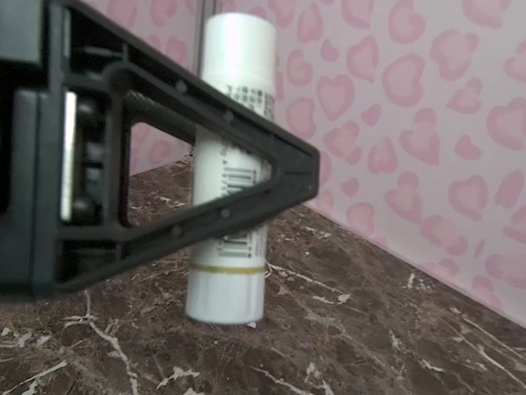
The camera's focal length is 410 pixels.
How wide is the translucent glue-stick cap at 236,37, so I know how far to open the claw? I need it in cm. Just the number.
2.3

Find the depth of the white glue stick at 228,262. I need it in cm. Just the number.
12.3

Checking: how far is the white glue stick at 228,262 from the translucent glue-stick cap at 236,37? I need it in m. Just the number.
0.065

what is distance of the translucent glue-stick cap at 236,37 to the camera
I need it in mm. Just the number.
125

